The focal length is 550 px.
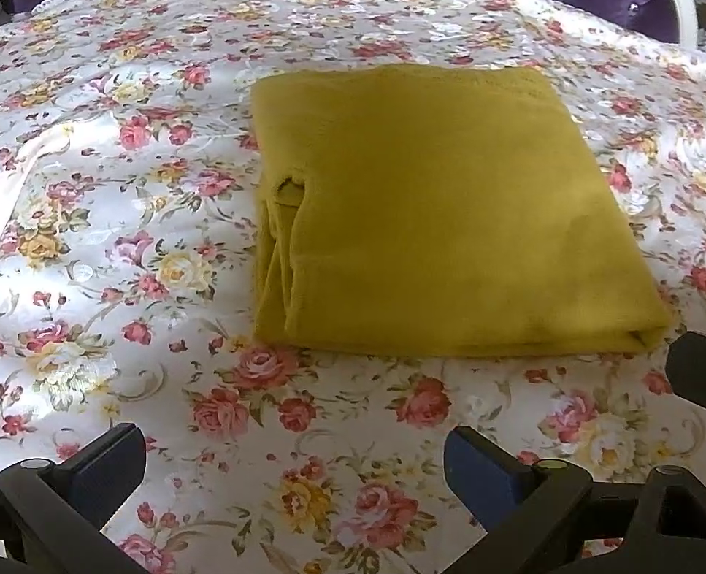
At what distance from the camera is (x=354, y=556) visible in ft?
0.62

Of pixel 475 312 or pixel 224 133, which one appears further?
pixel 224 133

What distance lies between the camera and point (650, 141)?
381 mm

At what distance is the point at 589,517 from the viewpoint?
8.8 cm

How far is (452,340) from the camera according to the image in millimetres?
243

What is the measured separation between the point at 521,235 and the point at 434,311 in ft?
0.24

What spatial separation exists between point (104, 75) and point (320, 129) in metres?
0.24

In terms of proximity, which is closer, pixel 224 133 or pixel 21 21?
pixel 224 133

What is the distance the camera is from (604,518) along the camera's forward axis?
0.09m

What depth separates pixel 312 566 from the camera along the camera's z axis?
0.19 meters

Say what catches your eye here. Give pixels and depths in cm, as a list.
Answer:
- folded yellow cloth (448, 209): 28.7 cm
- bed (47, 231): 29.1 cm

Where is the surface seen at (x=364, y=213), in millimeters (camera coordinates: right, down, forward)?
(6, -38, 279)

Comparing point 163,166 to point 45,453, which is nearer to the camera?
point 45,453

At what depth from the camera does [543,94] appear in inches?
14.55

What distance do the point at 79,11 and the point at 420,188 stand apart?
53.6 centimetres

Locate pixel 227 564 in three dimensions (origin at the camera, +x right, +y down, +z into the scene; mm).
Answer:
(-46, 106, 185)

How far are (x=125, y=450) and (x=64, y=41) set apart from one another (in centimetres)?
54.9

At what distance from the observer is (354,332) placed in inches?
9.52
